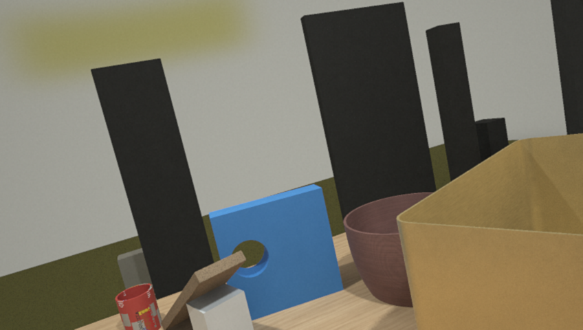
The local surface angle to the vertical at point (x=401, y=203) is 1°.
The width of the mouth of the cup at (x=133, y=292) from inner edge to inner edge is 4.4 centimetres.
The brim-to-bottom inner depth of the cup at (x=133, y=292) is 5.3 centimetres.
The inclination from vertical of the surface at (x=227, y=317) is 0°.
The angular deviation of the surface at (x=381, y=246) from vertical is 1°.
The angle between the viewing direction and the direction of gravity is 82°.
